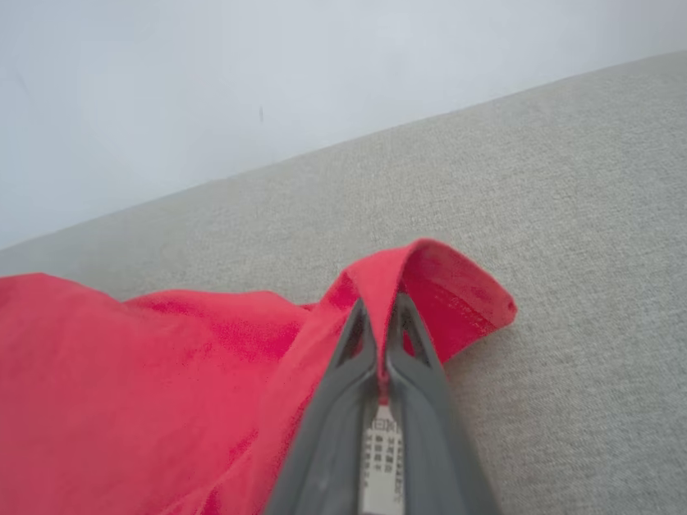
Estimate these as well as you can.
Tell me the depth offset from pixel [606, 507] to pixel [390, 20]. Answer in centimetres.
37
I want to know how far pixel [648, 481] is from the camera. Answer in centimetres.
12
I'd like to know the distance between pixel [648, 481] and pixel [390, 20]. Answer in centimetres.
51
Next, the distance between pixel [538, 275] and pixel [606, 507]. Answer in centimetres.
11
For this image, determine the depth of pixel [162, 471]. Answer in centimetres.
18
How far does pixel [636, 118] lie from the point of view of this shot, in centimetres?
26
